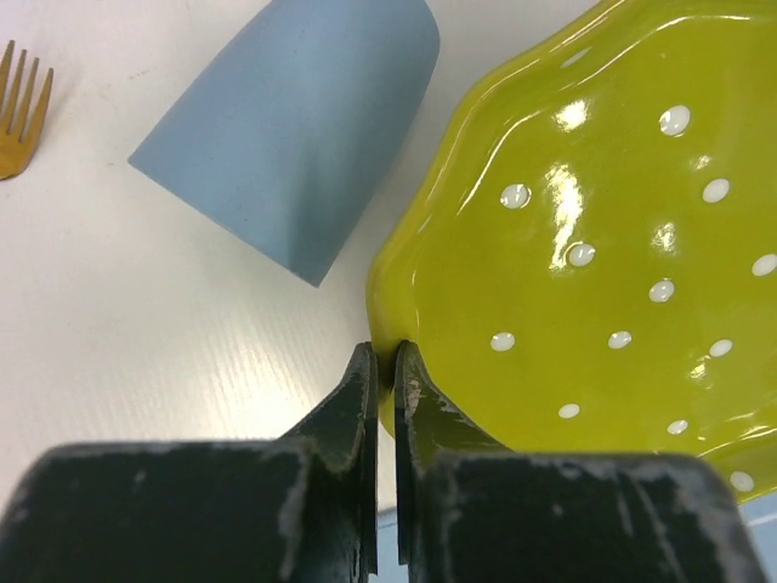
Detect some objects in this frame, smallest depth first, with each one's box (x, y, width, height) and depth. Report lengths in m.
- blue-gray cup: [130, 0, 309, 285]; 0.147 m
- gold fork: [0, 40, 53, 140]; 0.199 m

